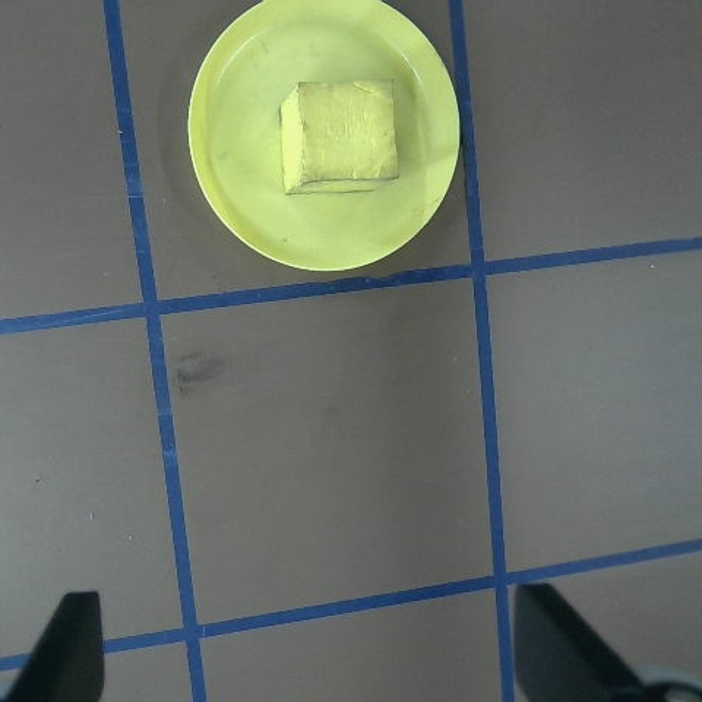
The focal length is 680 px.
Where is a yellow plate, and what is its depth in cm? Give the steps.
Location: (285, 43)
Edge pixels: (189, 135), (458, 135)
Apparent size = 458 - 189 = 269 px
Actual size: about 18.3 cm
Depth = focal length * actual size / apparent size = 680 * 18.3 / 269 = 46.3 cm
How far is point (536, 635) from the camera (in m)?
0.133
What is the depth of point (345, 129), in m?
0.407
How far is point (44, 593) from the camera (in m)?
0.479
